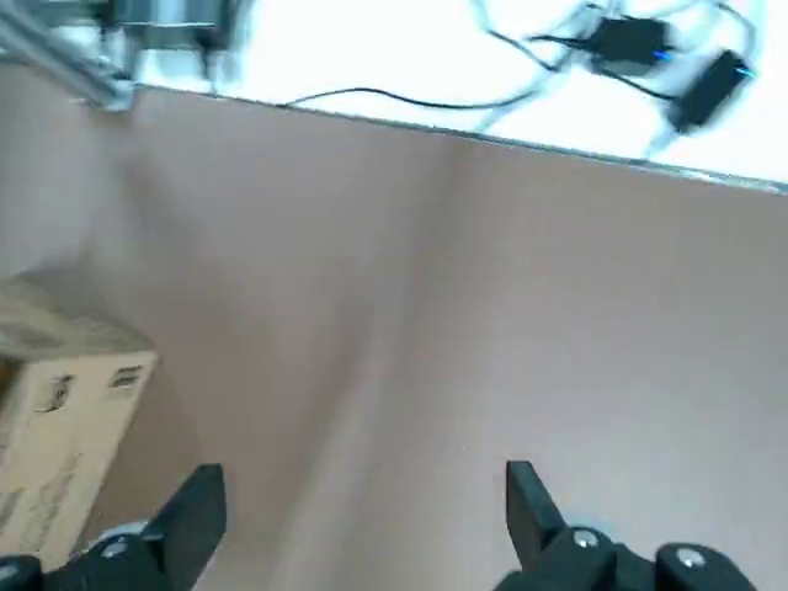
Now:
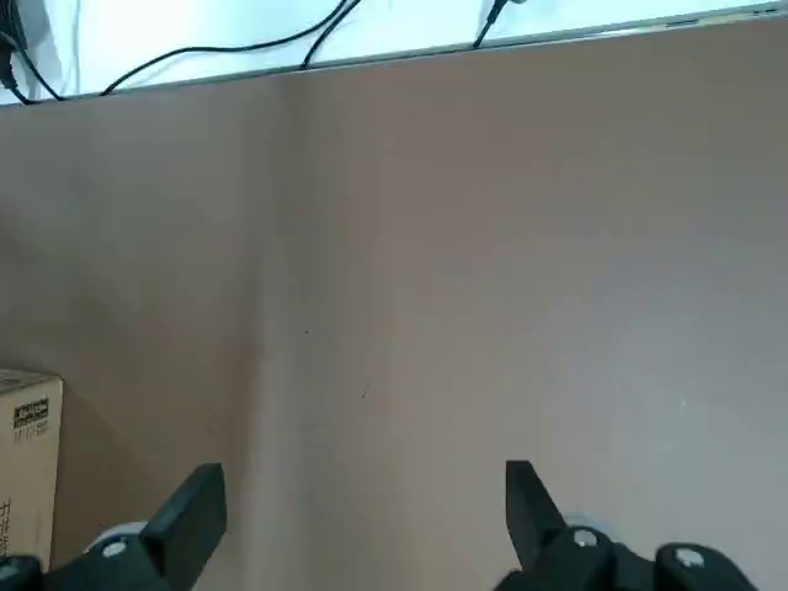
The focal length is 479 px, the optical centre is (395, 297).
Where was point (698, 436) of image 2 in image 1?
out of view
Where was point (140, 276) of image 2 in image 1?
[263, 277]
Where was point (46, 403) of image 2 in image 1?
[139, 369]
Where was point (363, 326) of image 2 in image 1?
[458, 387]
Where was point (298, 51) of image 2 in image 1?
[471, 120]
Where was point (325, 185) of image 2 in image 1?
[462, 246]
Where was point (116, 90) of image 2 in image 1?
[295, 106]
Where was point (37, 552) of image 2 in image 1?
[81, 508]
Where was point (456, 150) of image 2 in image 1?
[592, 250]
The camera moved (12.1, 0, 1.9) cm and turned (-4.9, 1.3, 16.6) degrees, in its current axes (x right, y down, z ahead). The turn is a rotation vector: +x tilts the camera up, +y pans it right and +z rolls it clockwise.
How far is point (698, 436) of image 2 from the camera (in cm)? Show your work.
In image 1: out of view, so can't triangulate
Estimated depth ≈ 54.6 cm
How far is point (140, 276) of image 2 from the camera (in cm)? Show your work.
In image 1: (263, 277)
Lens distortion: small
Without the rotation = (263, 277) rotated by (4.9, -1.3, -16.6) degrees = (245, 277)
Shift in x = 245 - 140 = 105 px
Pixels from centre = 245 - 395 = -150 px
Depth = (focal length · move right - pixels from centre · move ahead) / shift = (479 · 12.1 - (-150) · 1.9) / 105 = (5795.9 - (-285)) / 105 = 6080.9 / 105 = 57.9 cm
